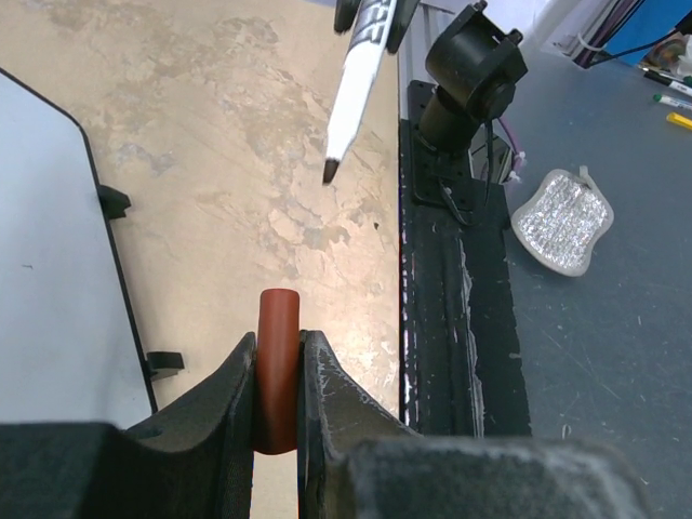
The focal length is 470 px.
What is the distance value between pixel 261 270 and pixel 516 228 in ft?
0.879

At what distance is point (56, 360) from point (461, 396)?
1.007 ft

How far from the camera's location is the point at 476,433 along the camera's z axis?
0.384 m

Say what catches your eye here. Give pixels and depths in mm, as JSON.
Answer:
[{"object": "red marker cap", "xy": [278, 350], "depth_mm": 117}]

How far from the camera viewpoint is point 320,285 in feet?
1.396

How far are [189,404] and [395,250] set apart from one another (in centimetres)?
39.7

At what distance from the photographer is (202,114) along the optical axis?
1.623 feet

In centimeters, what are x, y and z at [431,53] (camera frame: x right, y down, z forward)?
(8.2, -19.9, 45.6)

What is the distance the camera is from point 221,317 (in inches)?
15.06

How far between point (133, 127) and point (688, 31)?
859mm

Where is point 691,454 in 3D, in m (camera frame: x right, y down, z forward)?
(0.309, 0.175, 0.434)

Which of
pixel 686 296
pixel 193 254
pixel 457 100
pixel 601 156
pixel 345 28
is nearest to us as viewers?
pixel 345 28

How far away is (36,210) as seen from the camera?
29.5 cm

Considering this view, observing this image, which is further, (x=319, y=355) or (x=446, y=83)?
(x=446, y=83)

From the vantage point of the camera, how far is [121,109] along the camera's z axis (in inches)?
18.39

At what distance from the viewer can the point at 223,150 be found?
1.561 feet

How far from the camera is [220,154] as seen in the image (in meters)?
0.472

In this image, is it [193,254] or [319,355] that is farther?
[193,254]
